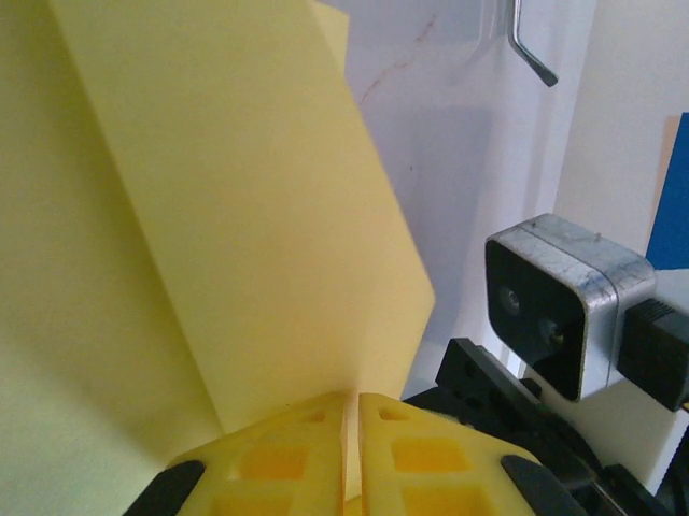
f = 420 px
1. Out of the point at <607, 332> and the point at <6, 152>, which one is the farther away?
A. the point at <607, 332>
B. the point at <6, 152>
A
2. depth check: the point at <554, 30> beyond the point at <162, 425>?
A. No
B. Yes
B
3. How far off is the point at <223, 294> from whoever took this picture?
A. 215 mm
B. 151 mm
C. 105 mm
D. 74 mm
D
4. Next, the distance between the point at <596, 385> and the point at <162, 425>.
A. 115 mm
B. 238 mm
A
5. Would you say the point at <596, 385> lies more than 80 mm from where the camera is?
A. No
B. Yes
B
6. Tell me the distance from the camera to the point at <480, 420>.
A. 150 mm
B. 75 mm
C. 300 mm
A
